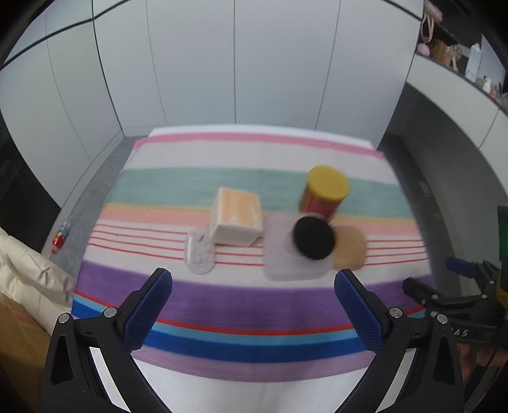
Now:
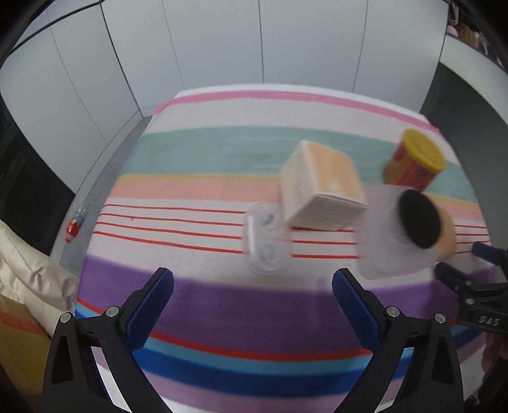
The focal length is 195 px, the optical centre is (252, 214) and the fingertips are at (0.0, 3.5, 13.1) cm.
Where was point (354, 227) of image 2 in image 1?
[264, 244]
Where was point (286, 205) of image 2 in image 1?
[210, 229]
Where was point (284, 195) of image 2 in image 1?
[210, 223]
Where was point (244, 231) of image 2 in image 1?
[185, 245]
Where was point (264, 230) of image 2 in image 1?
[198, 245]
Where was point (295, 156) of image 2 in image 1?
[216, 197]
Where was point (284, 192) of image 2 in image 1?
[210, 220]
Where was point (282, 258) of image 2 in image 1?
[207, 264]
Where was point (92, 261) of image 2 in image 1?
[88, 265]
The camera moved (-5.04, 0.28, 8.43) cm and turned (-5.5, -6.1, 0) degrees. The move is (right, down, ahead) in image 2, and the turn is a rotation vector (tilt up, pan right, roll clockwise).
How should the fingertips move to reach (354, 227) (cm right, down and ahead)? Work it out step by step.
Same point in image 1: (264, 244)
Lens distortion: too large to triangulate
Depth: about 15.6 cm
Right of the camera: about 9.0 cm
Down from the camera: about 1.1 cm
Offset = (right, down, depth) - fingertips = (9.0, 1.1, 15.6) - (0.0, 3.5, 13.1) = (9.0, -2.4, 2.5) cm
Would the fingertips close on that exact spot? no
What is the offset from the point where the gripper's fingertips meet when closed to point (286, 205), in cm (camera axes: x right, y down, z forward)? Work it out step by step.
Same point in image 1: (210, 229)
Lens distortion: small
With the camera's turn undone = (210, 229) rotated by (5.5, 6.1, 0) degrees = (231, 210)
Shift in x = 231 - 286 = -55 px
Pixels from centre = 231 - 252 = -21 px
Depth = (focal length * move right - pixels from centre * move ahead) / shift = (195 * (-5.04) - (-21) * 8.43) / (-55) = (-982.8 - (-177.03)) / (-55) = -805.77 / (-55) = 14.7 cm
Right of the camera = (x - centre x) * depth / focal length = (286 - 252) * 14.7 / 195 = 2.6 cm
Down from the camera = (y - centre y) * depth / focal length = (205 - 214) * 14.7 / 195 = -0.7 cm
Offset = (right, down, depth) - fingertips = (2.6, -0.7, 14.7) - (0.0, 3.5, 13.1) = (2.6, -4.2, 1.6) cm
Would the fingertips close on that exact spot? no
